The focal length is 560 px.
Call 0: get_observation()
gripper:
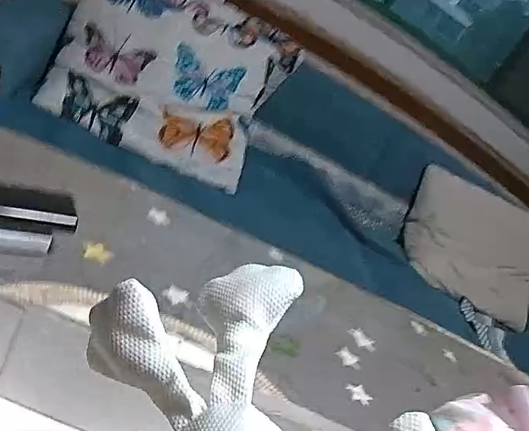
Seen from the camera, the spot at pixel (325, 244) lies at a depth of 1.61m.
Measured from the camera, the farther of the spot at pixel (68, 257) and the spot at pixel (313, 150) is the spot at pixel (313, 150).
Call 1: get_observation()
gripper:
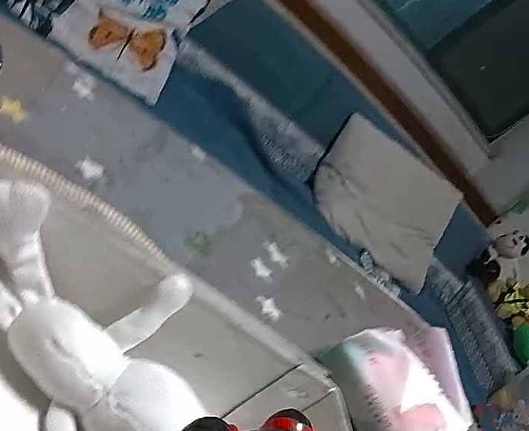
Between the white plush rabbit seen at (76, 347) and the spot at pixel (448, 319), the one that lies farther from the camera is the spot at pixel (448, 319).
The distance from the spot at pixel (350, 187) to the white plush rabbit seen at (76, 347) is 1.84m.
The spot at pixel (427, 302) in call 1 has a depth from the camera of 2.22m.
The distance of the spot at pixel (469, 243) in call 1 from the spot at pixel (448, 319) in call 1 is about 0.41m.
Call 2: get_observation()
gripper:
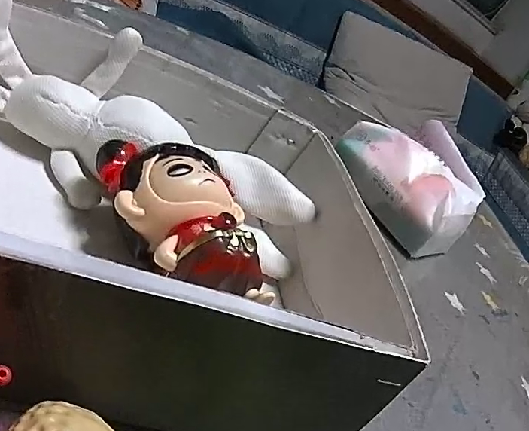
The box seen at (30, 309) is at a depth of 0.15m.
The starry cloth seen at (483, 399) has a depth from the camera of 0.36m.
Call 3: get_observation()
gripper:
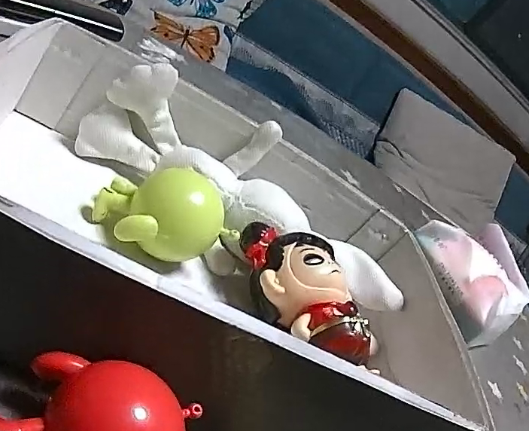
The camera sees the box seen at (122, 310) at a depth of 0.18m.
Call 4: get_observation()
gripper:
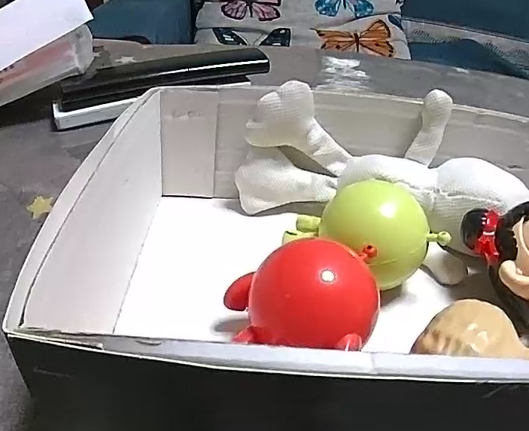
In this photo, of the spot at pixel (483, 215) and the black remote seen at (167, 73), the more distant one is the black remote seen at (167, 73).
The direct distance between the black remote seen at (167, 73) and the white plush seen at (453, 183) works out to 0.25m.
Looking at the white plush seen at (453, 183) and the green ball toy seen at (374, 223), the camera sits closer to the green ball toy.
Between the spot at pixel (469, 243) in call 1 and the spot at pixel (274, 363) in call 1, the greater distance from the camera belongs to the spot at pixel (469, 243) in call 1.
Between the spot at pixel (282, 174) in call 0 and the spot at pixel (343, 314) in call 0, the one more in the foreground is the spot at pixel (343, 314) in call 0.
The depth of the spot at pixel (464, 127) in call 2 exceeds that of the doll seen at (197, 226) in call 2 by 2.13m.
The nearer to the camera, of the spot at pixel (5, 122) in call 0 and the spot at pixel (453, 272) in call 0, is the spot at pixel (5, 122) in call 0.
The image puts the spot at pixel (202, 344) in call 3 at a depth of 0.19m.
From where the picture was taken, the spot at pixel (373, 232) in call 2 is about 0.27m away.
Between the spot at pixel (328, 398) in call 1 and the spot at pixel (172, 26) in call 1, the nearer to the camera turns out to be the spot at pixel (328, 398) in call 1.
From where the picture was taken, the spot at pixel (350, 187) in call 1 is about 2.01m away.
